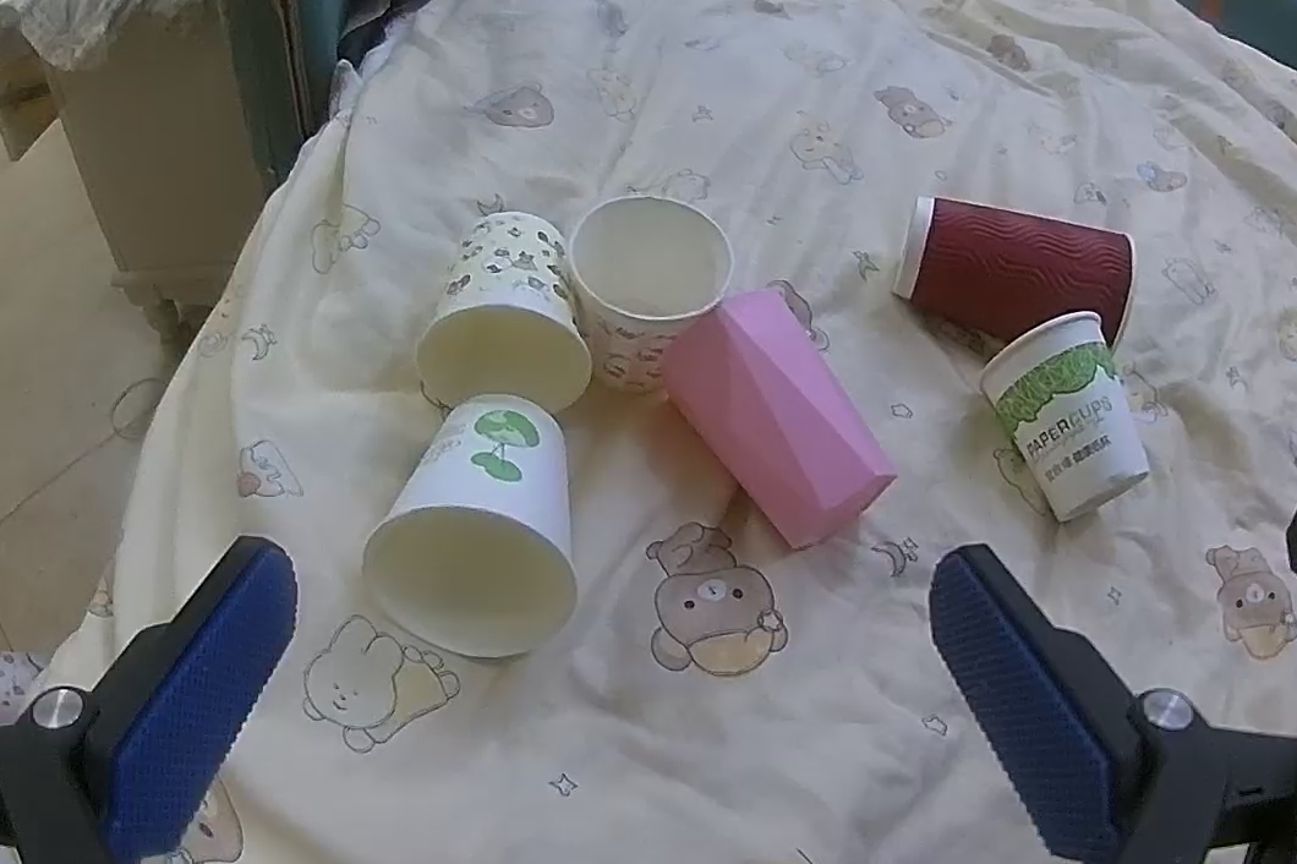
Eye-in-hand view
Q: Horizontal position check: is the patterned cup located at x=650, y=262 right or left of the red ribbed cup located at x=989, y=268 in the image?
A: Left.
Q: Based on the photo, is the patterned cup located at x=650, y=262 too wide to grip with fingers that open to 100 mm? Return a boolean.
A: False
